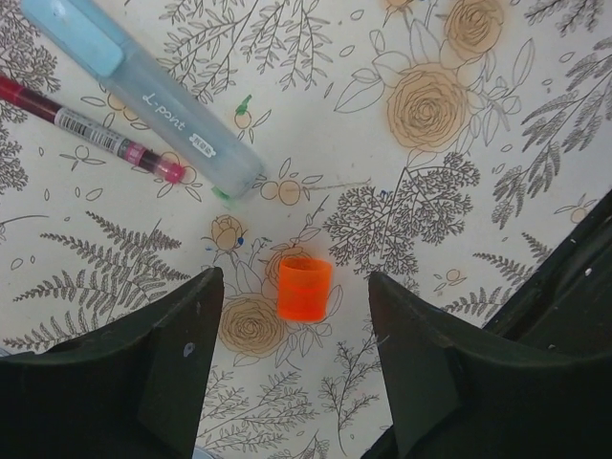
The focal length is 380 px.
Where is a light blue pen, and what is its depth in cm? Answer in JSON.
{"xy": [77, 26], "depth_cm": 14.8}
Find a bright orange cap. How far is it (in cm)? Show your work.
Pixel: (304, 279)
Edges: (302, 320), (306, 258)
Size in pixels = √((306 - 302)² + (320 - 258)²) = 62 px
Physical size ≈ 3.2 cm
Distance = focal length × physical size / size in pixels = 380 × 3.2 / 62 = 19.6 cm
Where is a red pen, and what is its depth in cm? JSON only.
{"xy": [39, 109], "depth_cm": 16.6}
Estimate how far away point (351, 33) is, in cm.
16.8
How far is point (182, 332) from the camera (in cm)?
9.8
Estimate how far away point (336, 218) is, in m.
0.195
